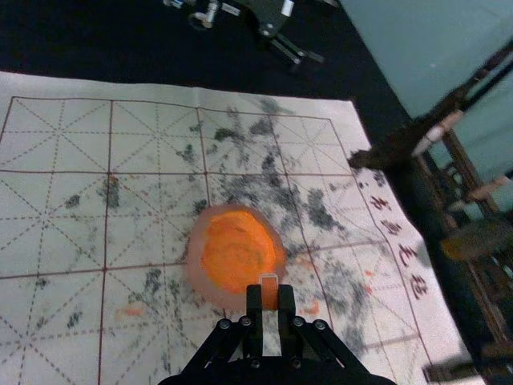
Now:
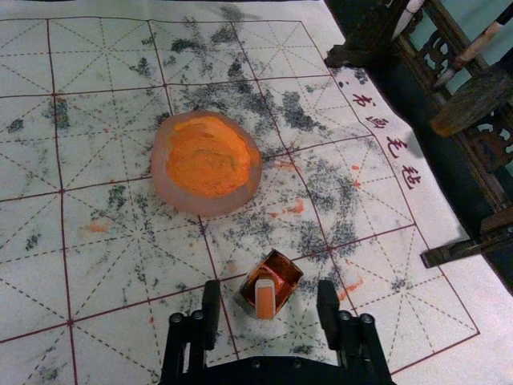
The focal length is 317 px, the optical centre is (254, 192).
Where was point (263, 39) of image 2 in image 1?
[295, 135]
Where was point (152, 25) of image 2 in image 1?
[200, 113]
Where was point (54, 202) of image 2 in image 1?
[97, 280]
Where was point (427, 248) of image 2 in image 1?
[430, 362]
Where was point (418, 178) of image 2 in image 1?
[425, 289]
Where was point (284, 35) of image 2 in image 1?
[315, 132]
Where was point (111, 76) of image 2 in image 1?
[160, 160]
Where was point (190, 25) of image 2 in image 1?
[232, 115]
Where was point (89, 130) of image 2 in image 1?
[135, 211]
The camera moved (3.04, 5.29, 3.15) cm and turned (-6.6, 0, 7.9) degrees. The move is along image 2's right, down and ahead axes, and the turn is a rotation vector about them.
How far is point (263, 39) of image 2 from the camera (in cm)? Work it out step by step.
Match in image 1: (295, 135)
Lens distortion: small
With the camera's turn undone = (295, 135) rotated by (6.6, 0, -7.9) degrees = (285, 91)
Disparity in y = 91 - 39 = 52 px
Pixels from centre = 91 - 192 = -101 px
Depth = (focal length * move down - pixels from centre * move ahead) / disparity = (317 * 5.29 - (-101) * 3.15) / 52 = (1676.93 - (-318.15)) / 52 = 1995.08 / 52 = 38.4 cm
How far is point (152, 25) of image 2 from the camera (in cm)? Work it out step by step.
Match in image 1: (200, 113)
Lens distortion: small
With the camera's turn undone = (200, 113) rotated by (6.6, 0, -7.9) degrees = (185, 82)
Disparity in y = 82 - 25 = 57 px
Pixels from centre = 82 - 192 = -110 px
Depth = (focal length * move down - pixels from centre * move ahead) / disparity = (317 * 5.29 - (-110) * 3.15) / 57 = (1676.93 - (-346.5)) / 57 = 2023.43 / 57 = 35.5 cm
